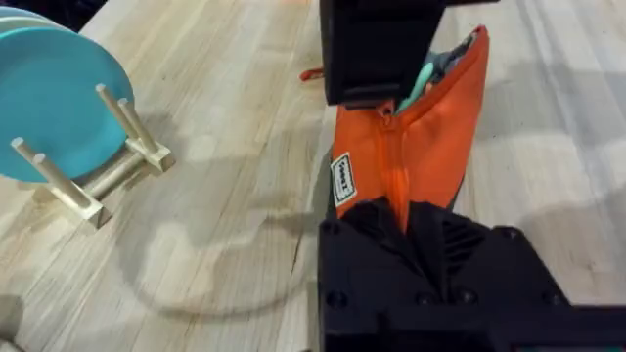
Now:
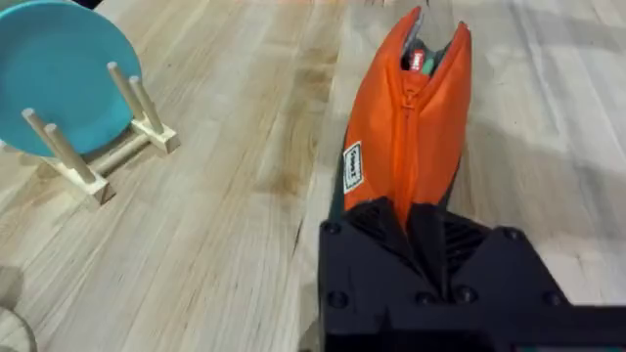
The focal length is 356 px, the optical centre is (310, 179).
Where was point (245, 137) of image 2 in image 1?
[241, 151]
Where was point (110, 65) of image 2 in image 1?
[98, 87]
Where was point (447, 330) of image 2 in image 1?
on the gripper
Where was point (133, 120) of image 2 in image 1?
[127, 140]
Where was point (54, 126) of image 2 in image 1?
[42, 156]
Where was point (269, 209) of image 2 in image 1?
[266, 227]
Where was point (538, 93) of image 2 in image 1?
[545, 90]
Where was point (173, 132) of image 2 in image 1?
[167, 150]
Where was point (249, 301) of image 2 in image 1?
[247, 325]
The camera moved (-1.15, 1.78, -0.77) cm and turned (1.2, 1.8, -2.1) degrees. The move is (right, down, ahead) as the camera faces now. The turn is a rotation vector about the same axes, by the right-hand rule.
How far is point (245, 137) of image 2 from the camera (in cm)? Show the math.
Match in image 1: (241, 151)
Lens distortion: small
With the camera's turn undone = (241, 151) rotated by (-1.2, -1.8, 2.1) degrees = (230, 156)
Disparity in y = 156 - 137 = 19 px
Pixels from centre = 156 - 179 = -23 px
Depth = (focal length * move down - pixels from centre * move ahead) / disparity = (356 * 1.78 - (-23) * (-0.77)) / 19 = (633.68 - 17.71) / 19 = 615.97 / 19 = 32.4 cm
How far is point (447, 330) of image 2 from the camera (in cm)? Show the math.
Match in image 1: it moves with the camera, so can't triangulate
Estimated depth ≈ 8.7 cm
